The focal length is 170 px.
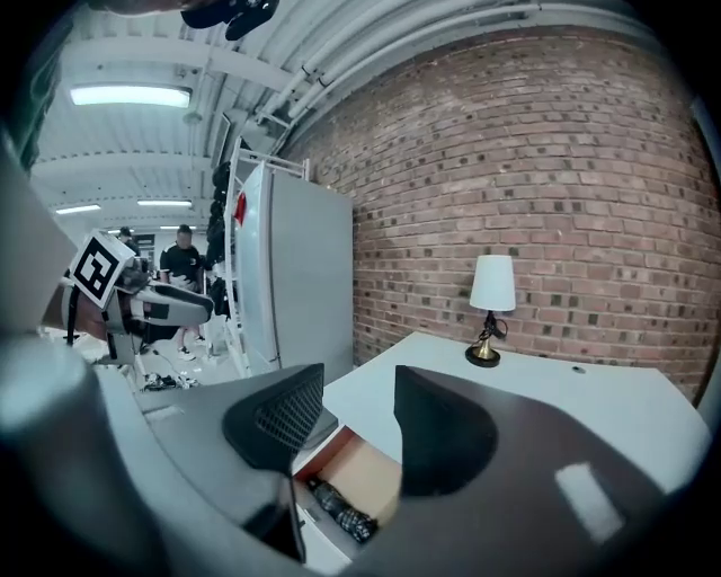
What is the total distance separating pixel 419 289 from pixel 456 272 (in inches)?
7.53

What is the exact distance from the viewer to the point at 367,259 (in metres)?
0.993

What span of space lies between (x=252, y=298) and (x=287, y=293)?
16.4 centimetres

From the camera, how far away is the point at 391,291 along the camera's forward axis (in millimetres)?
900

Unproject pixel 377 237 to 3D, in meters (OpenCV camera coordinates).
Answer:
(0.120, -0.242, 0.930)

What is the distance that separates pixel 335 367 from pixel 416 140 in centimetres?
131.8

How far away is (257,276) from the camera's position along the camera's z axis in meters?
0.614

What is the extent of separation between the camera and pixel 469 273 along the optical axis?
633mm

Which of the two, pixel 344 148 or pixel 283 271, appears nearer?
pixel 283 271

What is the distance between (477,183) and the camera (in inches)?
22.19

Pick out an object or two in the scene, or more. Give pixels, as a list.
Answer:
- person (183, 260)

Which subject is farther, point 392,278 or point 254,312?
point 392,278

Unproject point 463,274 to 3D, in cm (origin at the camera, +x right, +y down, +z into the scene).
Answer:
(44.8, -2.7, 64.8)

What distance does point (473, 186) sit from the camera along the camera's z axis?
22.66 inches

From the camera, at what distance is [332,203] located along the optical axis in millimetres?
846

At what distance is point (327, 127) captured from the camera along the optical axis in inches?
45.62

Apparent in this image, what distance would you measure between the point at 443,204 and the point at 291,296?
78.1cm

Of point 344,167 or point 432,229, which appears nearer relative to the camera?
point 432,229
